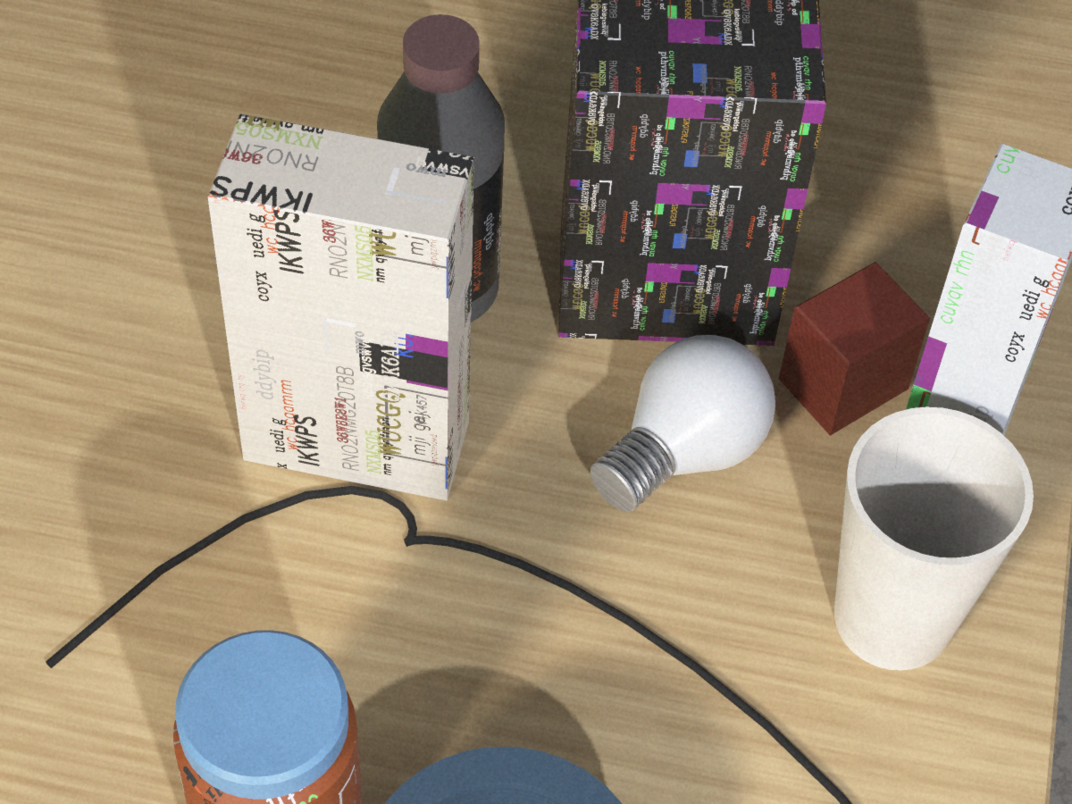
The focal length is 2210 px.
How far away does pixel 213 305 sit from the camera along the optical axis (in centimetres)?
97.8

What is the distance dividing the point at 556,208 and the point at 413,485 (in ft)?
0.552

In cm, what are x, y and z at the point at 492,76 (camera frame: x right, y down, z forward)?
(-2.1, -15.6, 106.1)

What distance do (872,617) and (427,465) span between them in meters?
0.191

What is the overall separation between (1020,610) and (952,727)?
0.207ft

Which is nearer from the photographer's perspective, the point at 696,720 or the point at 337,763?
the point at 337,763

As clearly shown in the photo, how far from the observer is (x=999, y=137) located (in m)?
1.051

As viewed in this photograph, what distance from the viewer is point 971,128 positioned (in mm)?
1053

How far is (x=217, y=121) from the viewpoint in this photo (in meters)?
1.039

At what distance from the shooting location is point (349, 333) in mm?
839

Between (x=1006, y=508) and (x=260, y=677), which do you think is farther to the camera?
(x=1006, y=508)

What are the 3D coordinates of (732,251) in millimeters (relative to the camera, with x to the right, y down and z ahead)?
(82, -63, 921)

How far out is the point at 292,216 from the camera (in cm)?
78.7

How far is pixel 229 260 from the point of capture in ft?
2.681

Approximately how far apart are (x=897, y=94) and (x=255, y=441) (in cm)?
36.5

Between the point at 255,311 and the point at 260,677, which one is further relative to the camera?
the point at 255,311

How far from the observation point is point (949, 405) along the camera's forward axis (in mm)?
853
